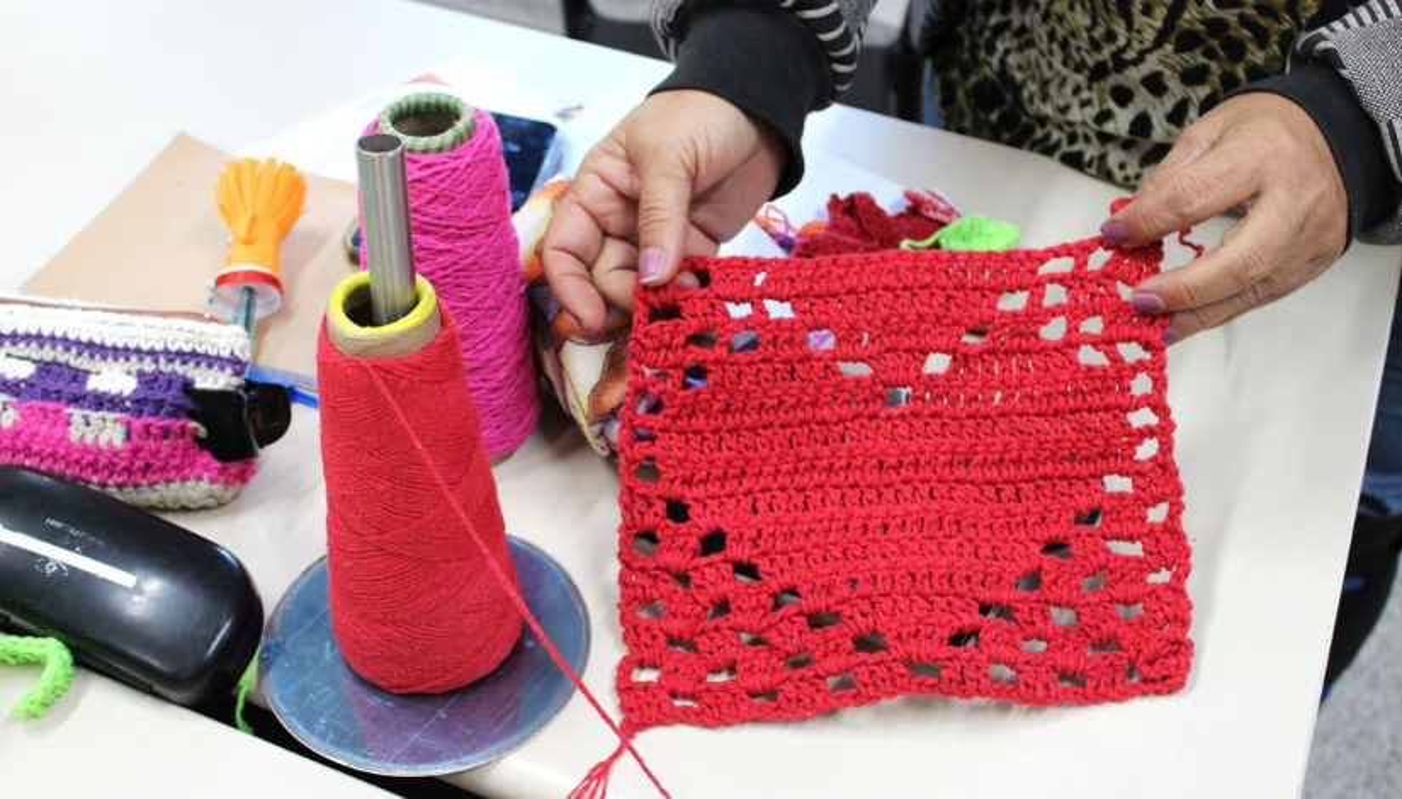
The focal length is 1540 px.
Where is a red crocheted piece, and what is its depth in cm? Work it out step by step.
Pixel: (898, 488)
Edges: (622, 514), (1168, 458)
Size in the image = √((1168 − 622)² + (514 − 458)²) = 549 px
True size ≈ 27.3 cm
Depth = focal length × true size ÷ size in the image = 1540 × 27.3 ÷ 549 = 76.6 cm
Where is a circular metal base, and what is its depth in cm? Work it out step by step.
Pixel: (422, 716)
Edges: (269, 699), (582, 665)
Size in the image = √((582 − 269)² + (699 − 665)²) = 315 px
True size ≈ 14.7 cm
Depth = focal length × true size ÷ size in the image = 1540 × 14.7 ÷ 315 = 71.9 cm
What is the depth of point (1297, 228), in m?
0.783
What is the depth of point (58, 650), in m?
0.700
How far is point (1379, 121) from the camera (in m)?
0.798
